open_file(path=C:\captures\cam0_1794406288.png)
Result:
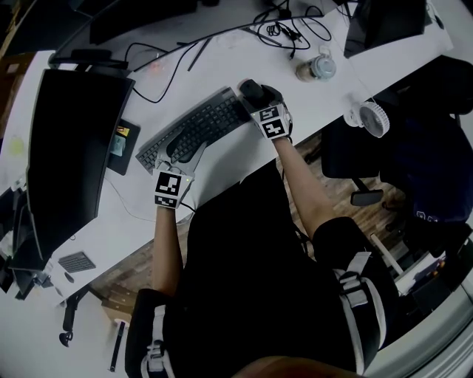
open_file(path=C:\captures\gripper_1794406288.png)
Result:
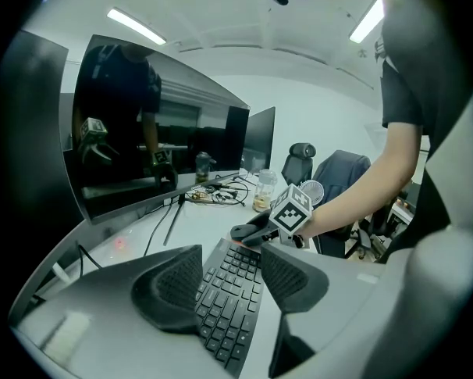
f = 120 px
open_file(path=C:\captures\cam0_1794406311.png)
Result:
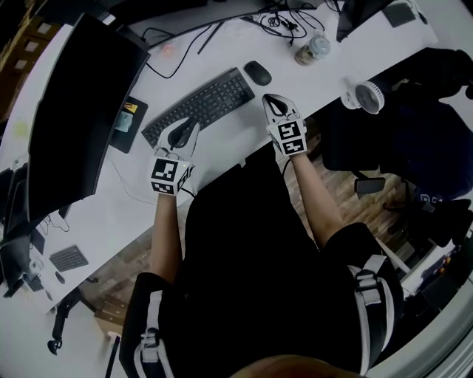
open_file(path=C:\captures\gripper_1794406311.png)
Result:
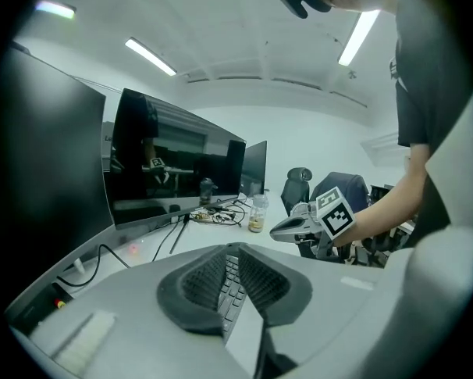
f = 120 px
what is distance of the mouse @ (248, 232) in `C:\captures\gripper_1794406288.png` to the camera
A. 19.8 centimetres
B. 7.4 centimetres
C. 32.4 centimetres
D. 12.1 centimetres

C. 32.4 centimetres

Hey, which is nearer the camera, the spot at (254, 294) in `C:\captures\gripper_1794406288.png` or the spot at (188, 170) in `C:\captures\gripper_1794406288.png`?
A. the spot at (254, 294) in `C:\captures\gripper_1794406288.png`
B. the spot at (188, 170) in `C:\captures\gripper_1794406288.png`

A. the spot at (254, 294) in `C:\captures\gripper_1794406288.png`

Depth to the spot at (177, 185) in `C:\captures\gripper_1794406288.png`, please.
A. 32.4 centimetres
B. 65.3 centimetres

A. 32.4 centimetres

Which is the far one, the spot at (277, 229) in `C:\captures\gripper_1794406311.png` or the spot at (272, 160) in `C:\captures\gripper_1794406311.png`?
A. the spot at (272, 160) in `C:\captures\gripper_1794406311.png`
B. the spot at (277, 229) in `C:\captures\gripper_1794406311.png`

A. the spot at (272, 160) in `C:\captures\gripper_1794406311.png`

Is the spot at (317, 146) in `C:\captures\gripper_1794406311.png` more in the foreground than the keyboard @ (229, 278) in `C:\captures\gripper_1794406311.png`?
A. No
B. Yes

A. No

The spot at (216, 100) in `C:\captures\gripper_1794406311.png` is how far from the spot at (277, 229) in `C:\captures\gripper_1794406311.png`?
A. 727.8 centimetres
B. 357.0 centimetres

B. 357.0 centimetres

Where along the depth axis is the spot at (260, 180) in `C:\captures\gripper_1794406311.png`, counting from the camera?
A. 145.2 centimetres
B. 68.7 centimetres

B. 68.7 centimetres

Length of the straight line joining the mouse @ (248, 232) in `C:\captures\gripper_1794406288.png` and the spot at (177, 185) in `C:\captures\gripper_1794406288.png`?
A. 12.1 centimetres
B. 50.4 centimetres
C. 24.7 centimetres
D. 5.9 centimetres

C. 24.7 centimetres

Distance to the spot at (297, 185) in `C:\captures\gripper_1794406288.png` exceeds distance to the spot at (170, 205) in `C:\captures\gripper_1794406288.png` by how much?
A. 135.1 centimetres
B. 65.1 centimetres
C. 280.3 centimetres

B. 65.1 centimetres

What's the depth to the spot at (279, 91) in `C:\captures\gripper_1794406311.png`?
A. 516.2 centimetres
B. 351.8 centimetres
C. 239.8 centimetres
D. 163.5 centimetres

C. 239.8 centimetres

